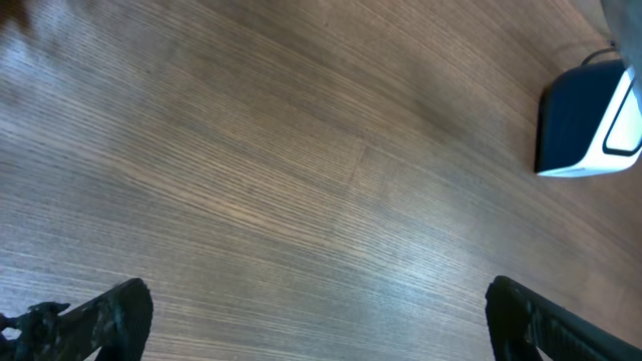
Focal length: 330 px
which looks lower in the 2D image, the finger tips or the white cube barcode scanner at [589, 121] the finger tips
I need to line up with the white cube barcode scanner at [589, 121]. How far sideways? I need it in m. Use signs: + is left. -0.262
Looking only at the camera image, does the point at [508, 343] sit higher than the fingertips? no
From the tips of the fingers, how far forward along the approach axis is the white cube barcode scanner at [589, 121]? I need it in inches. 9.4
